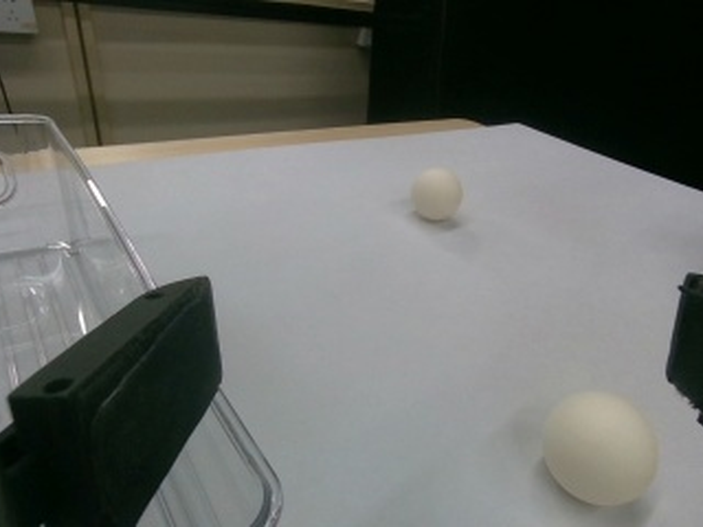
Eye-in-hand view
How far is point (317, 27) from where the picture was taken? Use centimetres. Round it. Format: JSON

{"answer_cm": 158}

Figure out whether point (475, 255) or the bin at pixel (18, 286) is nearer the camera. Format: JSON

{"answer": "bin at pixel (18, 286)"}

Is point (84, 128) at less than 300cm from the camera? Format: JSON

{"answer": true}

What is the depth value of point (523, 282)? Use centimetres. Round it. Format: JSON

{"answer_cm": 30}

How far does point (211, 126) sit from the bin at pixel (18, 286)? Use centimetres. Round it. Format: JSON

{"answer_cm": 140}

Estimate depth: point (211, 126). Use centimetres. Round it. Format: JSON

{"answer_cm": 154}

